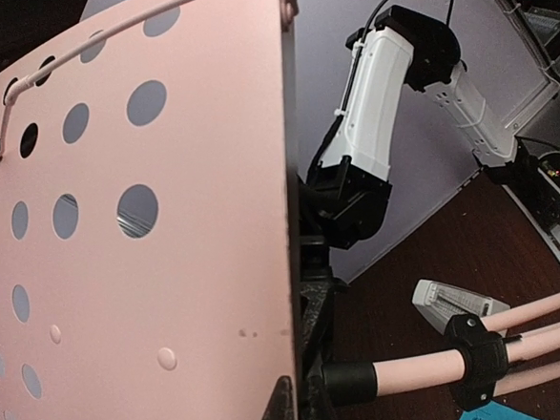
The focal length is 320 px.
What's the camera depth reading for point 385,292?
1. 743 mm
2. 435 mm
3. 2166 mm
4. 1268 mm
1
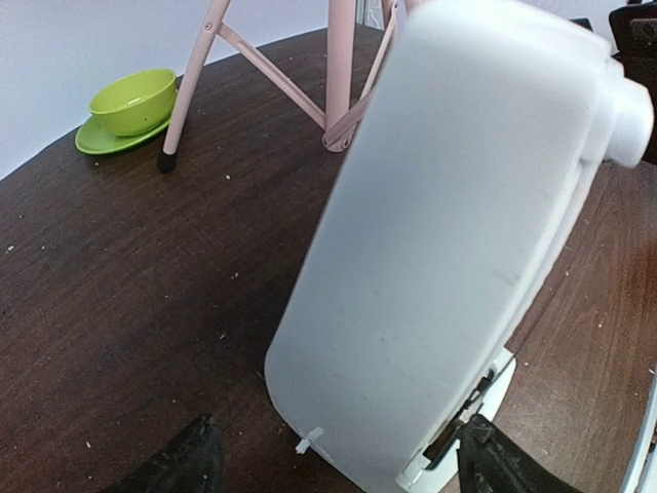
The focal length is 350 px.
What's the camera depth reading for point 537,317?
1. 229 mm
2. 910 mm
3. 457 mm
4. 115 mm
1
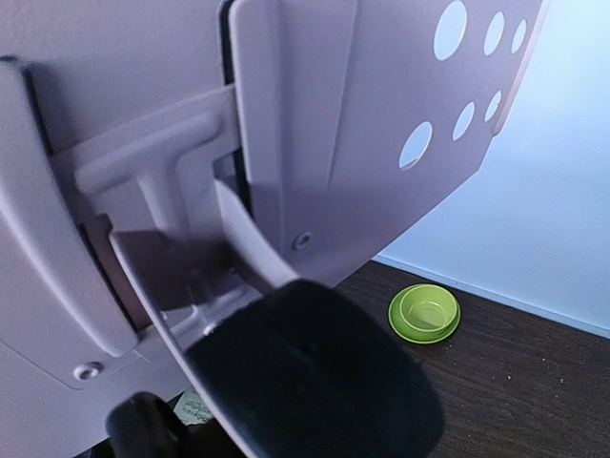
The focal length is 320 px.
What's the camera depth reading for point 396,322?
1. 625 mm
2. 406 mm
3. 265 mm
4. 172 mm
1
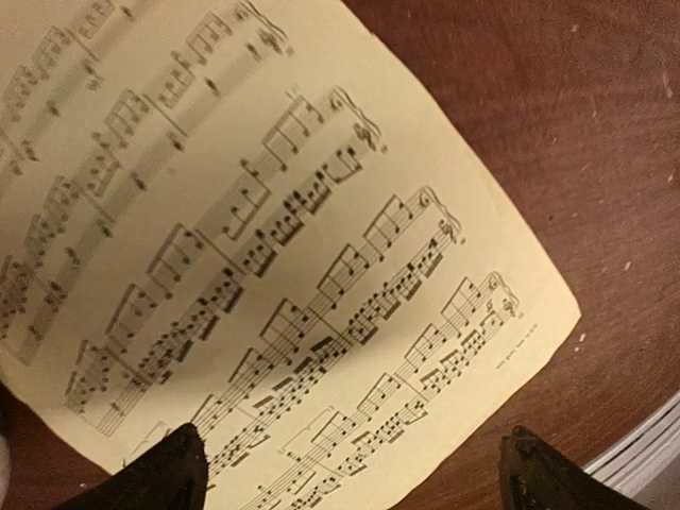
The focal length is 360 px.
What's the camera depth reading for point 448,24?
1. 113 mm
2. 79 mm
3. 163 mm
1
